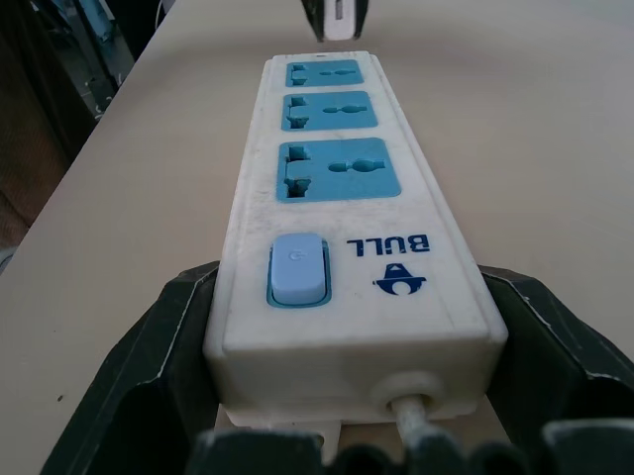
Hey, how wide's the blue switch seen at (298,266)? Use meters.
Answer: 0.011 m.
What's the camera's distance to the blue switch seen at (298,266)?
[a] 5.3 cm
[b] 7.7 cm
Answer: [b]
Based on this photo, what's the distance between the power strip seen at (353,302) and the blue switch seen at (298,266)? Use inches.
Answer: 0.5 in.
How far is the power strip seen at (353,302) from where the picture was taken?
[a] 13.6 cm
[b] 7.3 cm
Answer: [b]
